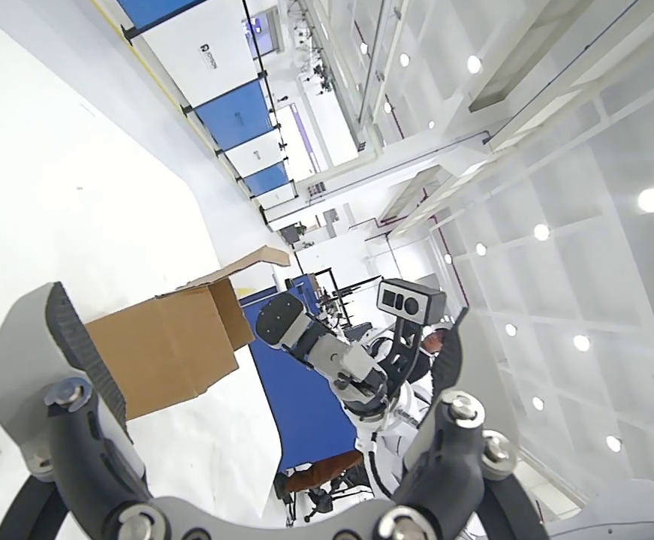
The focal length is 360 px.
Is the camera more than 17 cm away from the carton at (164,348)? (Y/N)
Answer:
Y.
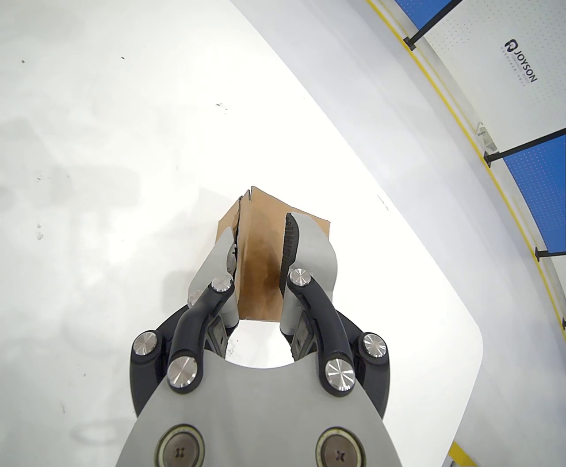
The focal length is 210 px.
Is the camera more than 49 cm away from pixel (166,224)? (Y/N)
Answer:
N.
